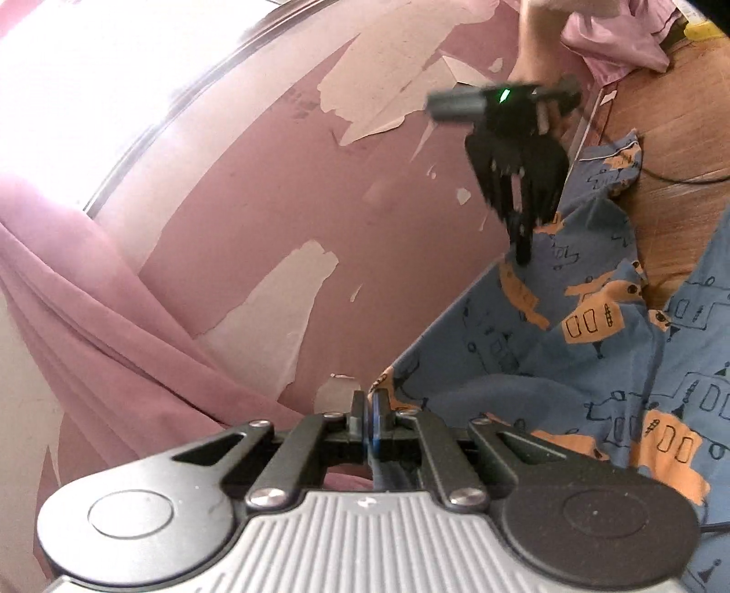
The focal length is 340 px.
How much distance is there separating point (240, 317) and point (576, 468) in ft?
1.478

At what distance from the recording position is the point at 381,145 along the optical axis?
1.590ft

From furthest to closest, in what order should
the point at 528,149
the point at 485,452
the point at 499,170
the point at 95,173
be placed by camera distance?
the point at 95,173 > the point at 499,170 > the point at 528,149 > the point at 485,452

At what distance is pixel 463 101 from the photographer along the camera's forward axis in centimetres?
24.5

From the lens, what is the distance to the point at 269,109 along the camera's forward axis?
18.03 inches

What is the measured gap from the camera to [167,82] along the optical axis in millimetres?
420

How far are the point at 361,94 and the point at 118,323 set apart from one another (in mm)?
496

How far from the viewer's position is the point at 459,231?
0.500 meters

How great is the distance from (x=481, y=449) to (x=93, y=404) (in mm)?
547

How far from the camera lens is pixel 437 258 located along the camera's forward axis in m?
0.495

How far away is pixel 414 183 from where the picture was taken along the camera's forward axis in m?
0.492

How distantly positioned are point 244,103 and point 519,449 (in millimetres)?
583

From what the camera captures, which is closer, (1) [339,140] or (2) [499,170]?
(2) [499,170]

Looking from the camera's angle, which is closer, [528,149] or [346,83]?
[528,149]

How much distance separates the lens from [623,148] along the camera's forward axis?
0.311 m

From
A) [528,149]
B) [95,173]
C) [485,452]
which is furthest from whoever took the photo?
[95,173]

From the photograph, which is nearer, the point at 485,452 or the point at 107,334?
the point at 485,452

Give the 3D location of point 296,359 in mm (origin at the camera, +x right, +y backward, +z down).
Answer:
(-96, -464, 56)

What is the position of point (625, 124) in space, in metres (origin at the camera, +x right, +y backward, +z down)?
(0.370, -0.326, -0.279)

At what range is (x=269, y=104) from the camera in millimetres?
457

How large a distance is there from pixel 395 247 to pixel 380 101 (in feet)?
0.840

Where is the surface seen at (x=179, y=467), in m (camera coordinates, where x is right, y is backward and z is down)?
(-0.043, -0.065, 0.034)

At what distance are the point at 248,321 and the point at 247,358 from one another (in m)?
0.051
